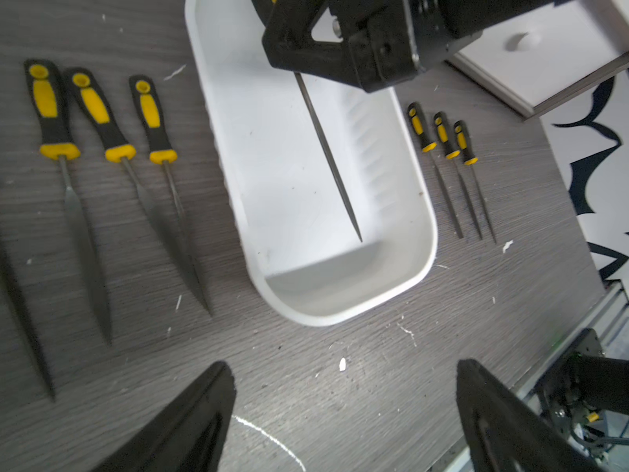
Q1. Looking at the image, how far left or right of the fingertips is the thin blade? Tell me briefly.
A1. For the thin blade: 1.0 centimetres left.

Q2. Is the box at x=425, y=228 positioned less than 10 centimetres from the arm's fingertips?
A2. no

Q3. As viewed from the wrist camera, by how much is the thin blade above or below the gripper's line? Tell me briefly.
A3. Just 2.7 centimetres up.

